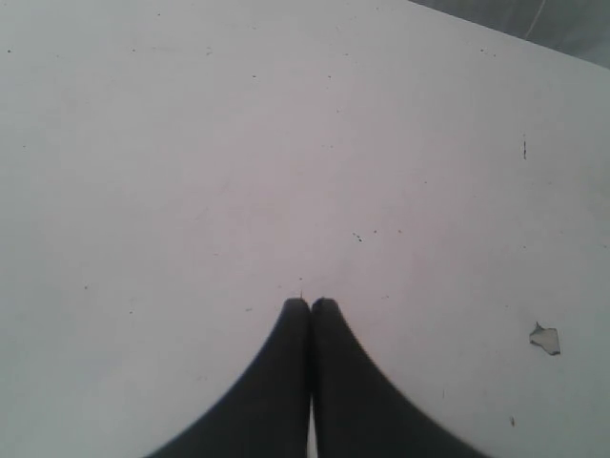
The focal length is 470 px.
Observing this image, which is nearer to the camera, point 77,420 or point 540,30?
point 77,420

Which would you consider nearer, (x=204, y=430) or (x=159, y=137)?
(x=204, y=430)

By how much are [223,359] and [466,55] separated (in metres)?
0.487

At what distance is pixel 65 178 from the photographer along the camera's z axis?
1.068ft

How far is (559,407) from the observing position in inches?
11.09

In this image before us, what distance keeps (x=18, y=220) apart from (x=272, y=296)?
0.540 feet

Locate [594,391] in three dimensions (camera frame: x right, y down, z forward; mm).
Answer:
(181, 114, 294)

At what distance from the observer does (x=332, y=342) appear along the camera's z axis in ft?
0.303

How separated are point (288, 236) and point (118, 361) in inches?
5.23

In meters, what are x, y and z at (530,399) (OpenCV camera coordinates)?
(0.135, 0.114, 0.282)

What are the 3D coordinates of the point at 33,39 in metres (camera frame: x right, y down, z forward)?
(-0.245, -0.153, 0.431)

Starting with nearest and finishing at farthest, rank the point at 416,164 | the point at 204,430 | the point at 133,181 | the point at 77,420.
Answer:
1. the point at 204,430
2. the point at 77,420
3. the point at 133,181
4. the point at 416,164

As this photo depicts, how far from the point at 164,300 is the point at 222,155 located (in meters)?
0.137

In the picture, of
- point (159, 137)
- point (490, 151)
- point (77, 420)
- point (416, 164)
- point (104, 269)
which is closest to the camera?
point (77, 420)

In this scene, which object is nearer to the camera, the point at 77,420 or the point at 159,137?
the point at 77,420

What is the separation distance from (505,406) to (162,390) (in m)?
0.194

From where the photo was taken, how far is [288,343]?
9.2 cm

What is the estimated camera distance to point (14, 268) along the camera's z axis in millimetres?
273

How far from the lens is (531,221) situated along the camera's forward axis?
0.394 metres

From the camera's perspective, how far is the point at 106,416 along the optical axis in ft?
0.755

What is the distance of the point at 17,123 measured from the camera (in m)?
0.353

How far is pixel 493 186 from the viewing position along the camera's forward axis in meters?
0.416

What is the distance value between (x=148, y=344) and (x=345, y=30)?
0.443 meters
